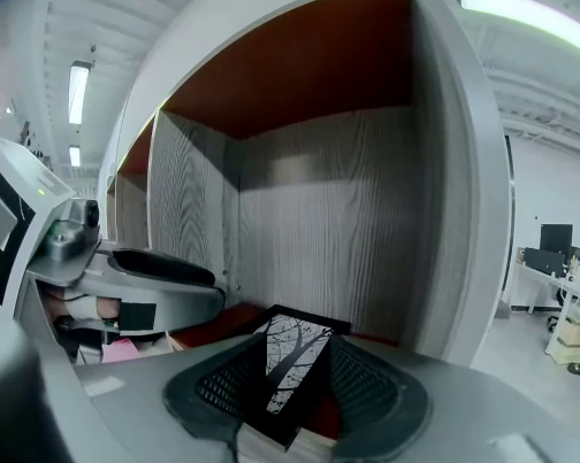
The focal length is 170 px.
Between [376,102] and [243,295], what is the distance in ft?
1.058

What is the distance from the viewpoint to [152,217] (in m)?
0.164

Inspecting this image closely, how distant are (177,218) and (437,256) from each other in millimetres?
245

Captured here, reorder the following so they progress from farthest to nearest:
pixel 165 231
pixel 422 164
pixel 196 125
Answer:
pixel 196 125
pixel 165 231
pixel 422 164

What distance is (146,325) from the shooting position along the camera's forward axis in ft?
0.271

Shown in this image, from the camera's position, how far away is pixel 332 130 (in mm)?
189

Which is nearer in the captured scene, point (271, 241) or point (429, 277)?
point (429, 277)

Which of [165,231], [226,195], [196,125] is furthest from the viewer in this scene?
[226,195]

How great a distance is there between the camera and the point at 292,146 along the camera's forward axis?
0.217 meters

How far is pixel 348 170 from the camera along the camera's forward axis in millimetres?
182

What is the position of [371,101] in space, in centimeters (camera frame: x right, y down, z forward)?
(8.2, -14.0, 15.3)

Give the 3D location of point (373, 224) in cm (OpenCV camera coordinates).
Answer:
(8.7, -0.9, 17.0)

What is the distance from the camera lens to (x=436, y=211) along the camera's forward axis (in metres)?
0.085

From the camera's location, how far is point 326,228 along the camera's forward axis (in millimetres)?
198

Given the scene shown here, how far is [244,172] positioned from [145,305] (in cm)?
22.4

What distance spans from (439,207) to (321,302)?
169 millimetres

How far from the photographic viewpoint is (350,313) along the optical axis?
18.4 centimetres

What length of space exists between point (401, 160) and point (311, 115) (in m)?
0.118

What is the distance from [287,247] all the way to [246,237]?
0.074 metres

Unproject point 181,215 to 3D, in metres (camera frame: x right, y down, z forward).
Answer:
(-0.131, -0.022, 0.194)

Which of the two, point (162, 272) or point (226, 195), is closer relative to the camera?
point (162, 272)

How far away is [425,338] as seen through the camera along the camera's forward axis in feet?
0.231

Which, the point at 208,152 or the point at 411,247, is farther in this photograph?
the point at 208,152
